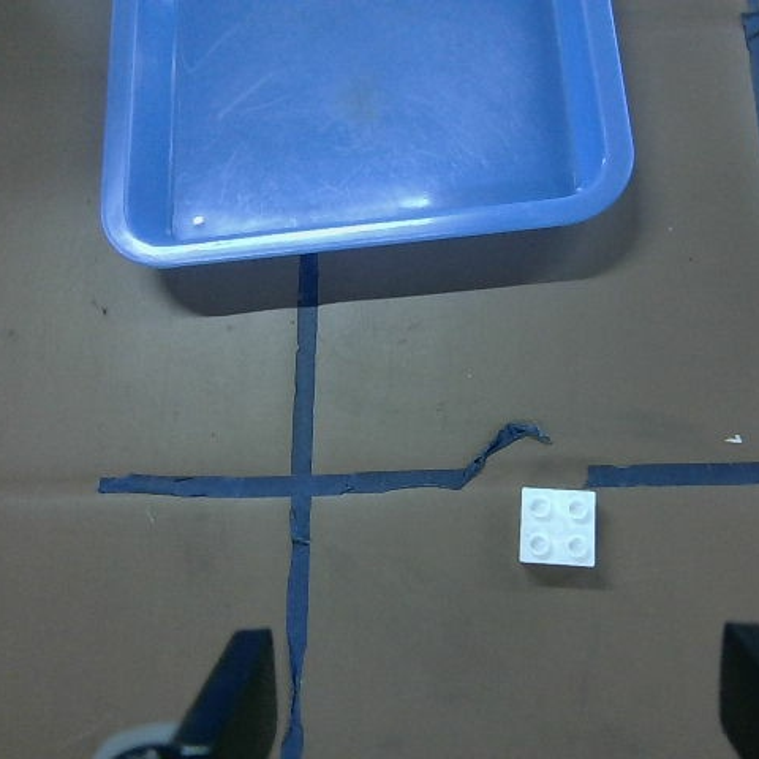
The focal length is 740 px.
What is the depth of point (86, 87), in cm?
42.7
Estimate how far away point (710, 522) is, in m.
0.326
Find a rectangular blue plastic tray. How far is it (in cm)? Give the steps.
Position in the image: (275, 127)
Opposite edges: (106, 133), (630, 133)
Span in the image = 630 − 106 = 524 px
Physical span ≈ 26.5 cm
Distance = focal length × physical span ÷ span in the image = 740 × 26.5 ÷ 524 = 37.4 cm
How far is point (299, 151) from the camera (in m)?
0.399
